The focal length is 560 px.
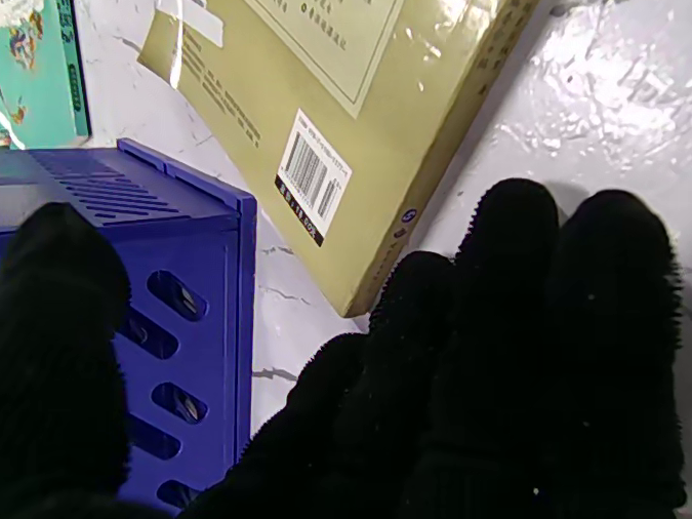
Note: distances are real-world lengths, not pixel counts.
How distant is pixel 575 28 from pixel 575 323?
5.8cm

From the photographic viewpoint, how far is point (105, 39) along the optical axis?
0.33 metres

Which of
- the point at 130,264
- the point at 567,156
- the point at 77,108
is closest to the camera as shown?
the point at 567,156

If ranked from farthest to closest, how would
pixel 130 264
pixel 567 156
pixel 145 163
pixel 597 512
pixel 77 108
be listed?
pixel 77 108 > pixel 145 163 > pixel 130 264 > pixel 567 156 > pixel 597 512

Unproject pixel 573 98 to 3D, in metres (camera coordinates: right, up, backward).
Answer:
(0.042, 0.030, -0.105)

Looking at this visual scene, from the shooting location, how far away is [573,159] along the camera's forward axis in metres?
0.11

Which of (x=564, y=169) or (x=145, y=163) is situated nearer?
(x=564, y=169)

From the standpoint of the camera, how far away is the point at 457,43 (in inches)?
4.44

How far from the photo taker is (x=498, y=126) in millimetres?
119

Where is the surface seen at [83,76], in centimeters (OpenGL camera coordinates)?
(-17.9, 12.5, -38.4)

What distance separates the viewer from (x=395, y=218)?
133 mm

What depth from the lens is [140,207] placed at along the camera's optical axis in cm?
20.4

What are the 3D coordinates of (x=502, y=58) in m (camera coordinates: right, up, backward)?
(0.032, 0.040, -0.114)

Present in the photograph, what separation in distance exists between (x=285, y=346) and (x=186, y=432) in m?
0.06

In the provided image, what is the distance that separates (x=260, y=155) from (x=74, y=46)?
0.923ft

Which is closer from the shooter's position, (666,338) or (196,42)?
(666,338)

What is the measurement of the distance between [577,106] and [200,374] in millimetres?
171

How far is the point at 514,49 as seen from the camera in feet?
0.37

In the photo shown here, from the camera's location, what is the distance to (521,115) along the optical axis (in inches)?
4.50

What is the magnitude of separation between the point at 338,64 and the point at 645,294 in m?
0.09

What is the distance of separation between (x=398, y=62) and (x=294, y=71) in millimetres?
39

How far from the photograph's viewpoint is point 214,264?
20.9 centimetres

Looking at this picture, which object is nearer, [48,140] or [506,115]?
[506,115]
